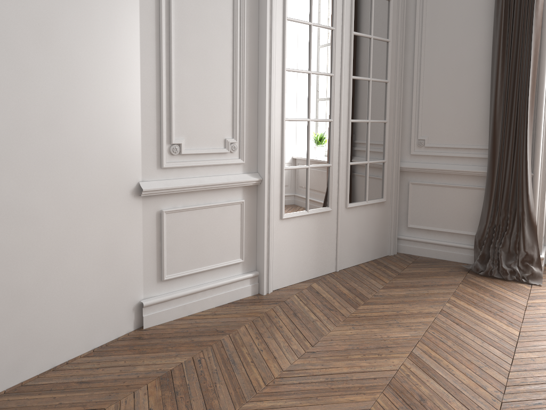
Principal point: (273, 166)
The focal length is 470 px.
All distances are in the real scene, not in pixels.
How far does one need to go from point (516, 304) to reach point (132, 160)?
2.56 metres

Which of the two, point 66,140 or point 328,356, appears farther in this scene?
point 328,356

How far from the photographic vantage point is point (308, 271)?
11.4 ft

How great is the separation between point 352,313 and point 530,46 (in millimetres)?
2399

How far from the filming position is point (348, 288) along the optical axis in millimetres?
3301

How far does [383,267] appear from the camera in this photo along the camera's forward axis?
3.80 metres

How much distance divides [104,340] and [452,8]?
3.53 m

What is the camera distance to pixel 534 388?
207 cm

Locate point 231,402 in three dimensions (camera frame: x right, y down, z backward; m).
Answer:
(-0.17, 0.97, -1.94)

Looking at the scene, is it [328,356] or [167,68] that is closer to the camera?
[328,356]

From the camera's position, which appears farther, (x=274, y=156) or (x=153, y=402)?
(x=274, y=156)

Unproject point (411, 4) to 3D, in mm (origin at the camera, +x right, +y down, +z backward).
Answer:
(1196, -1399, -4059)

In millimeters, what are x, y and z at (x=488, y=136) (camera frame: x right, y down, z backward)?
(1739, -245, -3810)

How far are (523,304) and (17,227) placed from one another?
2976 millimetres

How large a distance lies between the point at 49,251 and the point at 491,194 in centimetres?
315

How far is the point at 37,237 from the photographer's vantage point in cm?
209

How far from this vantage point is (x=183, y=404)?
192 cm

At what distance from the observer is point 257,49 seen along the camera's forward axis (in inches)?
120

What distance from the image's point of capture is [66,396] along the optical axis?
1.97 m

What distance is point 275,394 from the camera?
2.00 m

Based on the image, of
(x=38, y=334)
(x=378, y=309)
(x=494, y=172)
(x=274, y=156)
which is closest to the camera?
(x=38, y=334)

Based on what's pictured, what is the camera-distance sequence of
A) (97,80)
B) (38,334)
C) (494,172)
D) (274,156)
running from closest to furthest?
(38,334) → (97,80) → (274,156) → (494,172)

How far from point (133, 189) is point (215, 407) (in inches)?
46.4
